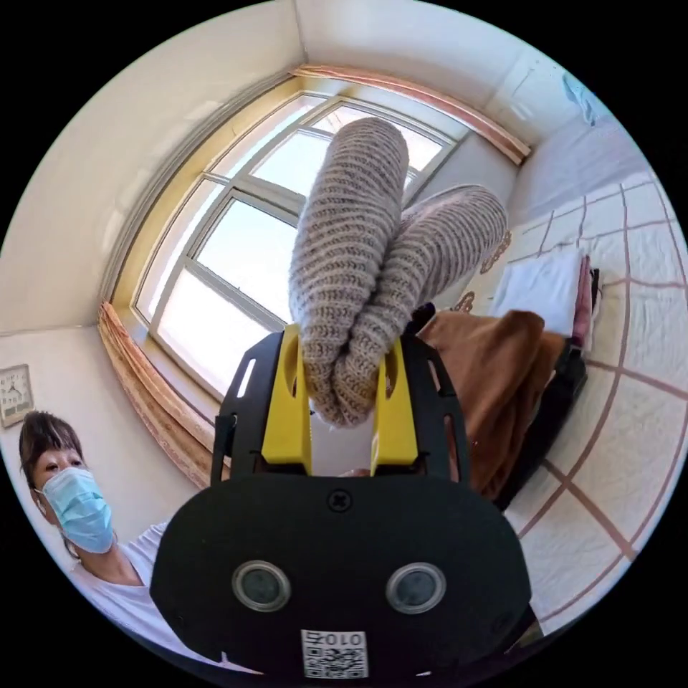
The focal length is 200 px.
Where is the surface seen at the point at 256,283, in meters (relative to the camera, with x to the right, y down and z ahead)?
(-0.625, -0.492, 1.306)

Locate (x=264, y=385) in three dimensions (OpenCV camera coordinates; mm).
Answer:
(-34, 14, 80)

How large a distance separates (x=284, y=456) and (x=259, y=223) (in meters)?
1.67

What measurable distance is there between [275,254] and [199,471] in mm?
1505

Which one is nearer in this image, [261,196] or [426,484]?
[426,484]

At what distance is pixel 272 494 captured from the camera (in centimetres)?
4.5

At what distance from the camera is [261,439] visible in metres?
0.06

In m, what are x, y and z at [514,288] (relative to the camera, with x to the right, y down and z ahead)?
(0.448, -0.167, 0.395)

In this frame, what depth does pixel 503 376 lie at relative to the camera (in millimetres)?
216

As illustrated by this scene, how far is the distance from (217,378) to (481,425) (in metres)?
1.70

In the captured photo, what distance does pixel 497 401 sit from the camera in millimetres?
208

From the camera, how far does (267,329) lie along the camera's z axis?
52.39 inches

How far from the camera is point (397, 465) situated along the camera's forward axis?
0.06 m

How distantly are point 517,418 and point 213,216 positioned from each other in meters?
2.07

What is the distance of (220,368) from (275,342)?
1.61 m

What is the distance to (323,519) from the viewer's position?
4.1 centimetres

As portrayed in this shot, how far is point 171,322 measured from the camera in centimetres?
136.2

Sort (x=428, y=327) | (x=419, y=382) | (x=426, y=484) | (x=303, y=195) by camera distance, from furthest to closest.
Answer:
(x=303, y=195) → (x=428, y=327) → (x=419, y=382) → (x=426, y=484)

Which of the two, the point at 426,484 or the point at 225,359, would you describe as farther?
the point at 225,359

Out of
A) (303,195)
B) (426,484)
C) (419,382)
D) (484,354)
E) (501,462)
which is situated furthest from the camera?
(303,195)

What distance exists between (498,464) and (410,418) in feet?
0.74

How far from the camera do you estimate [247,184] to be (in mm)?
1160
